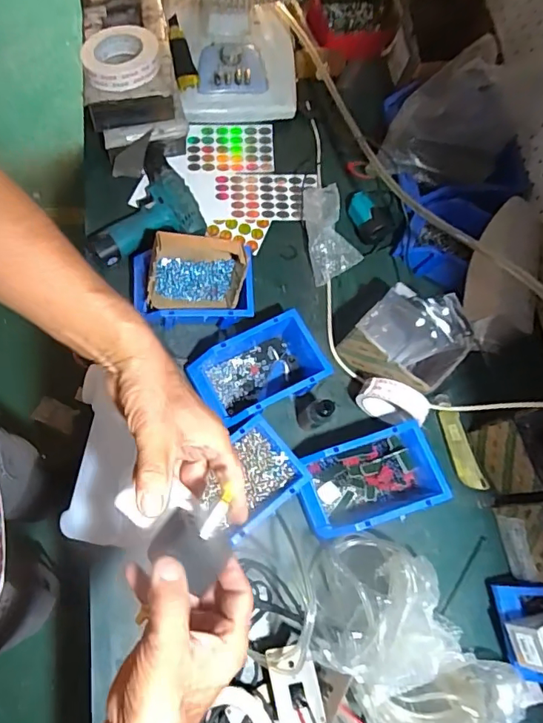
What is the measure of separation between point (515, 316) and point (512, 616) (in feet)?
1.34

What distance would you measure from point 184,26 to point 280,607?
1022 mm

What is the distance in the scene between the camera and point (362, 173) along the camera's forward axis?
0.96 meters

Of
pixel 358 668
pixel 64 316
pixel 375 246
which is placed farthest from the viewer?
pixel 375 246

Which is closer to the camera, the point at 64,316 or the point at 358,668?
the point at 64,316

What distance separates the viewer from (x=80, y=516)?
0.55 meters

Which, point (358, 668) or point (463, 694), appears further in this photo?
point (463, 694)

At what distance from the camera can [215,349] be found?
0.71m

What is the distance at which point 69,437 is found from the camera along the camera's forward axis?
133.6 cm

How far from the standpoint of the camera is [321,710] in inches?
24.30

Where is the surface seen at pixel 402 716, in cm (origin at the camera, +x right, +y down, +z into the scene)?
(14.0, 42.5, 61.6)

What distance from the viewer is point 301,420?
76.4 cm

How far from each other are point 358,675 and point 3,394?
132.1cm

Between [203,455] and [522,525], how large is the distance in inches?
21.38

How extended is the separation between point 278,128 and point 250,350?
446mm

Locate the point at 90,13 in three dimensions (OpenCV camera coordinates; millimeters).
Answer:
(-341, -629, 840)

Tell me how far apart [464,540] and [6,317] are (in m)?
1.35

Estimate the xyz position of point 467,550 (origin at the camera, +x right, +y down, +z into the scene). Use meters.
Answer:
(0.259, 0.273, 0.771)

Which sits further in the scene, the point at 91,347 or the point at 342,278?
the point at 342,278

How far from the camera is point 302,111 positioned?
3.142 ft

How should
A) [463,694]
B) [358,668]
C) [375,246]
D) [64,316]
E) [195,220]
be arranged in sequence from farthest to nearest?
[375,246] > [195,220] > [463,694] > [358,668] > [64,316]

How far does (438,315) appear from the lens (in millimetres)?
757

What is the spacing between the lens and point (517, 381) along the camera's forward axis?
3.058ft
